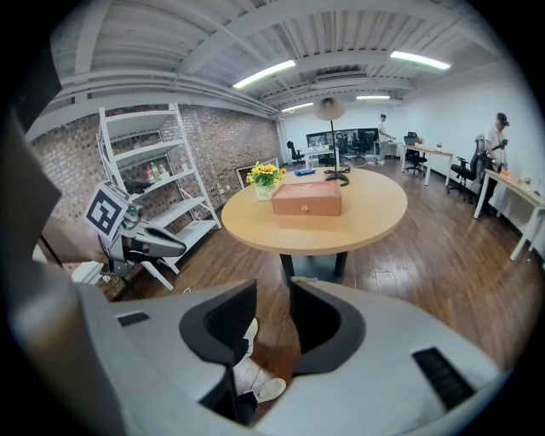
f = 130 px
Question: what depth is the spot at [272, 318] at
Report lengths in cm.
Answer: The spot at [272, 318] sits about 70.1 cm away.

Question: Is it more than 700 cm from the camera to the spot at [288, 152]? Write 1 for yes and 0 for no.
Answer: 0

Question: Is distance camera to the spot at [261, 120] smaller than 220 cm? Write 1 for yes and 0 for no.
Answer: 0

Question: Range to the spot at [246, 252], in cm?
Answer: I'd say 131.2 cm.

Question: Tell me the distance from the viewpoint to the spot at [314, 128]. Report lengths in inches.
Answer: It's 176.5 in away.

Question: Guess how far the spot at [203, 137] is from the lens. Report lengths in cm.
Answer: It's 206.8 cm away.

